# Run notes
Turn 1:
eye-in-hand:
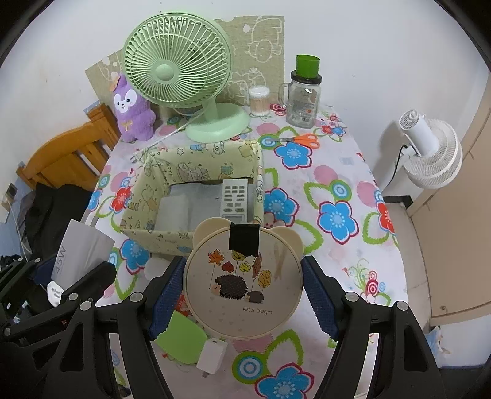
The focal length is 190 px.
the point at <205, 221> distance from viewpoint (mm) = 115
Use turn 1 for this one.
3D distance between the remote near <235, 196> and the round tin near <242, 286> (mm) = 218
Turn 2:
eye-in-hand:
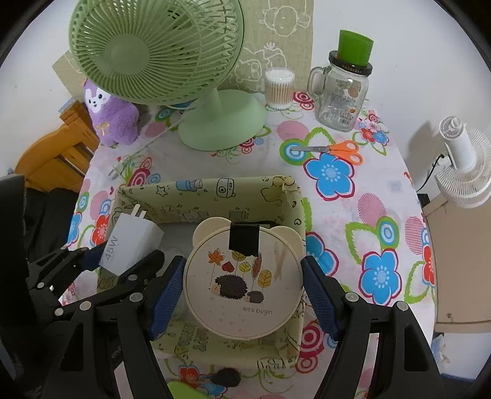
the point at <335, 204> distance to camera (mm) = 245
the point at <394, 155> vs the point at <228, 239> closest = point at <228, 239>
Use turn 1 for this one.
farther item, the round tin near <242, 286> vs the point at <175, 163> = point at <175, 163>
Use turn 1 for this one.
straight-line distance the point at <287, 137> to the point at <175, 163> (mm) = 265
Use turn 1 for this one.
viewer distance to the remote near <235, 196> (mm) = 311
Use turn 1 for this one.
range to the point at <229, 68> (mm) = 256
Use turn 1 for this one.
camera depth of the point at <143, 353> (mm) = 43
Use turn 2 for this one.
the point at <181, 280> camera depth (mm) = 102
